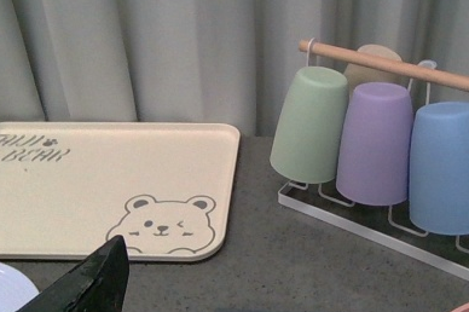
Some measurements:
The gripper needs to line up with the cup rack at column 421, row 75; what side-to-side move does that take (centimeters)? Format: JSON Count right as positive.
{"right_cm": 13.5}
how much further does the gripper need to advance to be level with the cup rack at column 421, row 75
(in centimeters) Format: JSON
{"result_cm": 37.0}
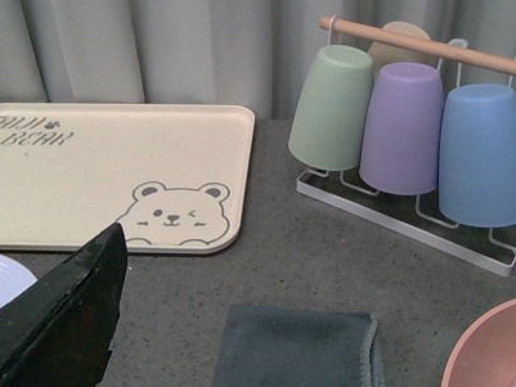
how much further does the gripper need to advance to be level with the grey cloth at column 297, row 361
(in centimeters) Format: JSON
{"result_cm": 16.1}
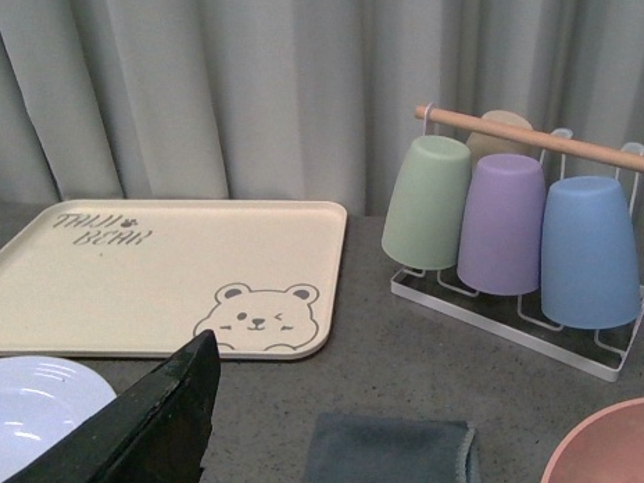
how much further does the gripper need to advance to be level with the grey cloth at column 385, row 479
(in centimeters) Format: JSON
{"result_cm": 16.1}
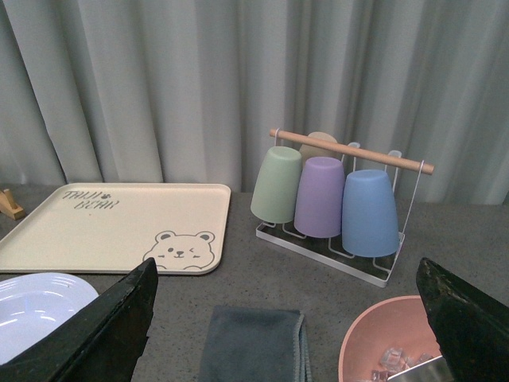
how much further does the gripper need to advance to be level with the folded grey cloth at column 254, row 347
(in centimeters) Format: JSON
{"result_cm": 15.6}
